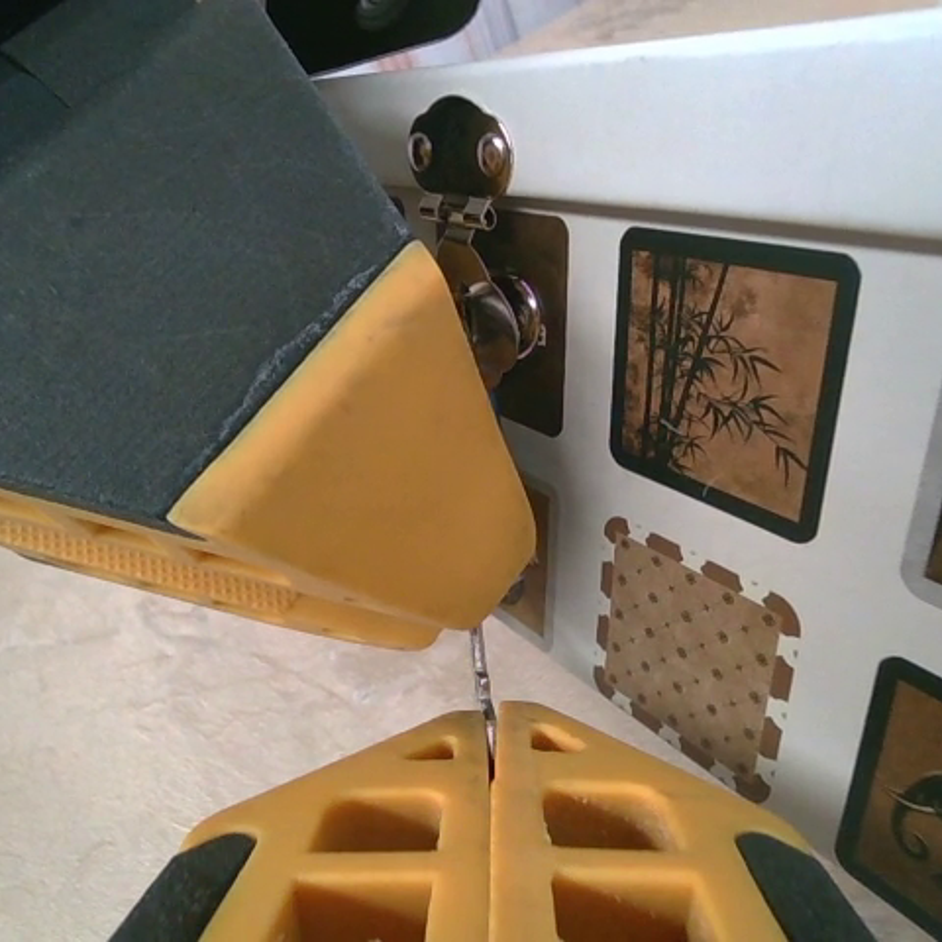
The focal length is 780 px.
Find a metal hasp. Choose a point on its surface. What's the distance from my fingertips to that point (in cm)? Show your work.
Where the fingertips would meet: pixel (495, 745), depth ≈ 9.4 cm
Metal hasp: pixel (458, 142), depth ≈ 9.7 cm
Ahead = object depth − fingertip depth = 9.7 − 9.4 = 0.3 cm
Right of the fingertips ≈ -0.5 cm
Down from the fingertips ≈ -7.4 cm
Total distance = √(ahead² + right² + down²) = √(0.3² + (-0.5)² + (-7.4)²) = 7.4 cm
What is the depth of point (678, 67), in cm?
6.8
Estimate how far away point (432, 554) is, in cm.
8.3
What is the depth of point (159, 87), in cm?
7.3
